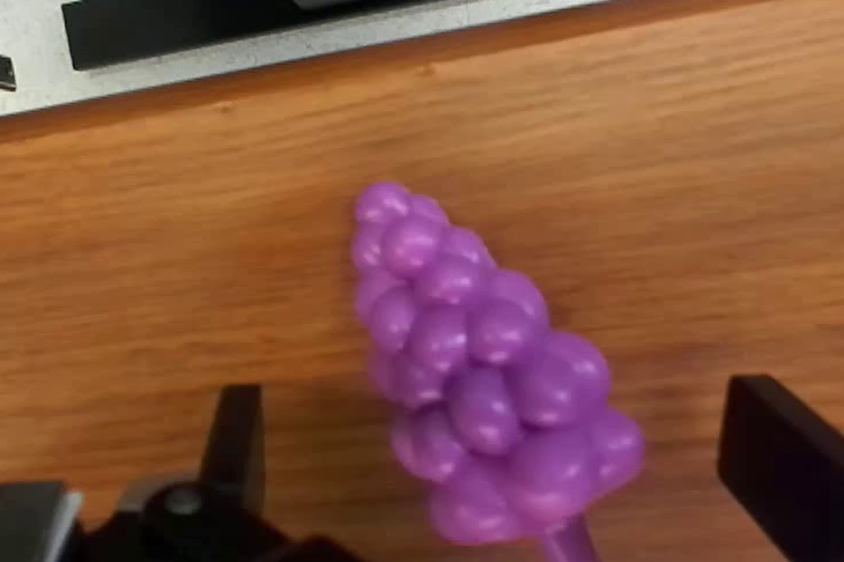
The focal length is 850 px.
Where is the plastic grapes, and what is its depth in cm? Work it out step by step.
Position in the image: (483, 397)
Opposite edges: (389, 435), (573, 335)
Span in pixels = √((573 − 389)² + (435 − 335)²) = 209 px
Actual span ≈ 3.9 cm
Depth = focal length × actual span ÷ span in pixels = 850 × 3.9 ÷ 209 = 15.9 cm
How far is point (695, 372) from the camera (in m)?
0.168
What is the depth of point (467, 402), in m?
0.148
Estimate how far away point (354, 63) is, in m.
0.172
